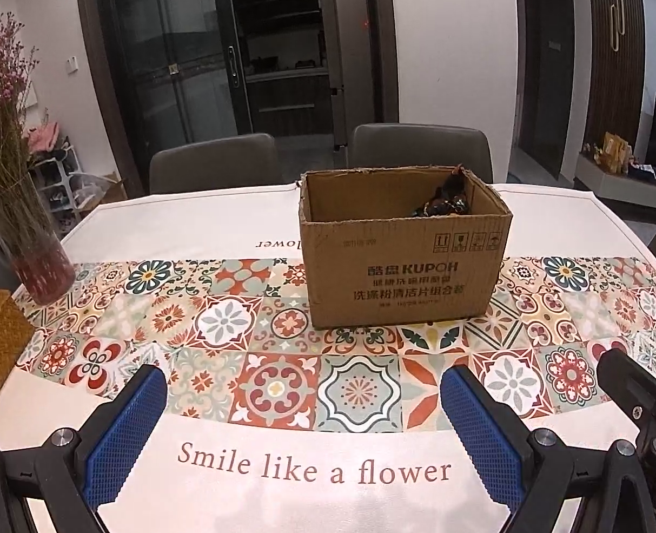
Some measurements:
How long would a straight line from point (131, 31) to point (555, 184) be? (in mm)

About 3378 mm.

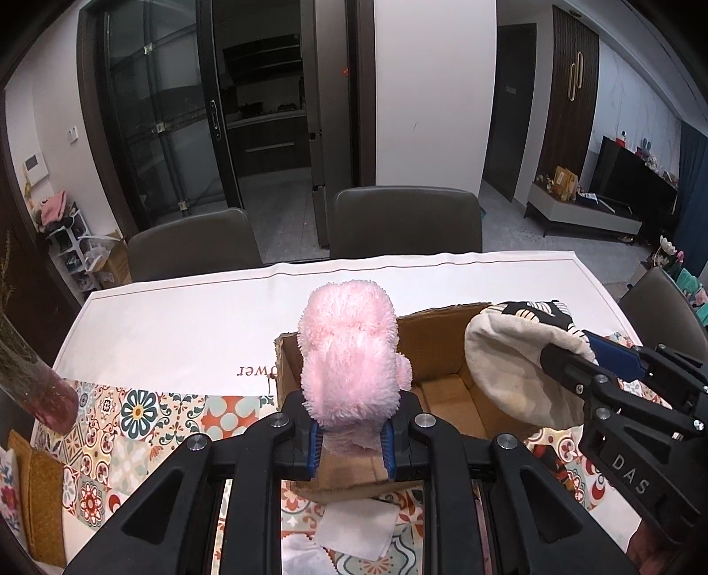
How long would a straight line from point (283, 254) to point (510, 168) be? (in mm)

About 2580 mm.

